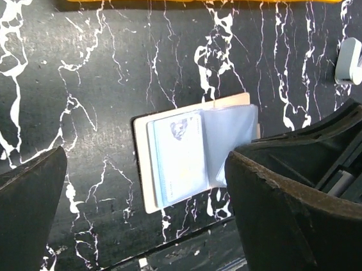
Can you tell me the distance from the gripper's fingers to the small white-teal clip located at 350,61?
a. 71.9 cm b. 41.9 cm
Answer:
b. 41.9 cm
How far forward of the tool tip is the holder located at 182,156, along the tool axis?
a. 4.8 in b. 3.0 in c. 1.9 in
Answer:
b. 3.0 in
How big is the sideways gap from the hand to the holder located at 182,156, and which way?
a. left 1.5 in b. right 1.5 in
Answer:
b. right 1.5 in
